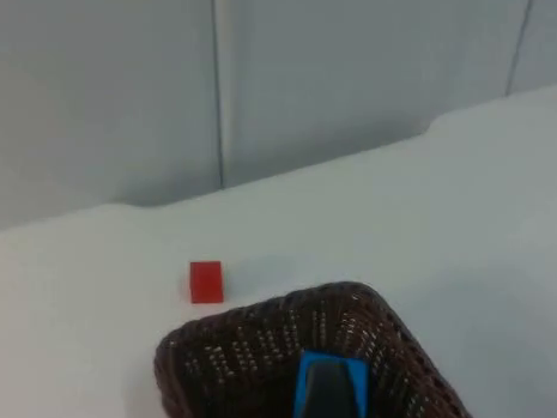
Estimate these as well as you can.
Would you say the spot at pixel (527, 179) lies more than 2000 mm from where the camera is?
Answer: no
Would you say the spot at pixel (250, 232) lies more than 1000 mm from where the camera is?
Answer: no
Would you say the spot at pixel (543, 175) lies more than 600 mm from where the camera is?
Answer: yes
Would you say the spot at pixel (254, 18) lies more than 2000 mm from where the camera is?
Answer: no
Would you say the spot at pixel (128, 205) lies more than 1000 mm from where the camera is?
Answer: no
